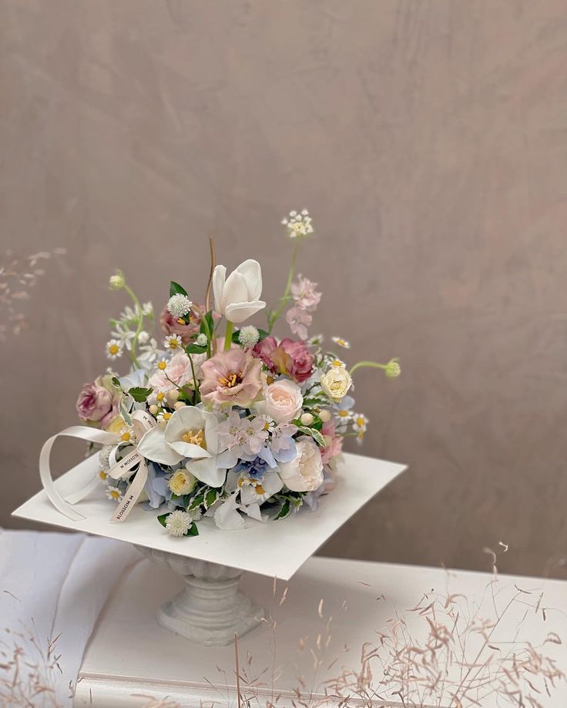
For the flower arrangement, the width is 1.0ft.
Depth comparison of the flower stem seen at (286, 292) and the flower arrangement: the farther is the flower stem.
